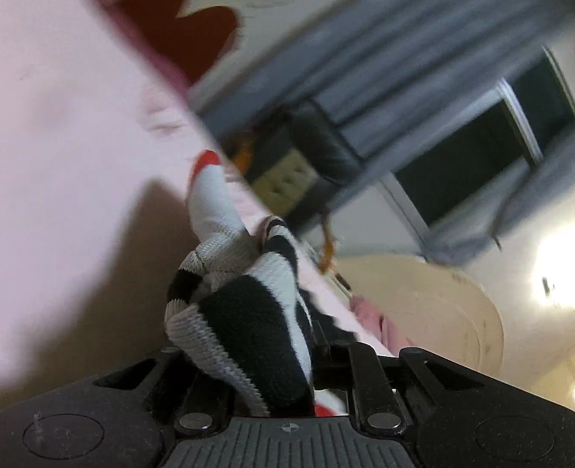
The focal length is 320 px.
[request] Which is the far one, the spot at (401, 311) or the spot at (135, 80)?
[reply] the spot at (401, 311)
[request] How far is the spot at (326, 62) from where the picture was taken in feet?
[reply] 4.3ft
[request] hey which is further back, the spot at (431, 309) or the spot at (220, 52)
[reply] the spot at (431, 309)
